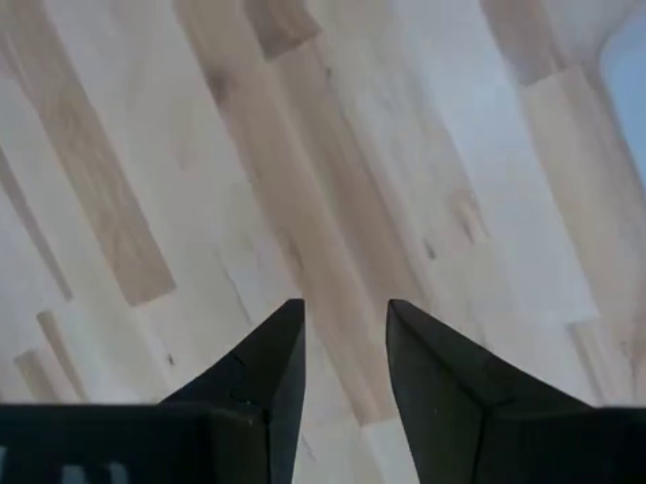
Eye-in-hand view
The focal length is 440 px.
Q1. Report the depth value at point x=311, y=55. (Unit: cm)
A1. 28 cm

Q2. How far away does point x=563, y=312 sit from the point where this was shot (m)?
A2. 0.28 m

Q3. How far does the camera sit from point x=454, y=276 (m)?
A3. 0.29 m

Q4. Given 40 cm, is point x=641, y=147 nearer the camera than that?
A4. yes

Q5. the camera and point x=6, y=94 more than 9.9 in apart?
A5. yes

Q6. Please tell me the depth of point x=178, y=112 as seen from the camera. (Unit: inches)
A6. 12 in

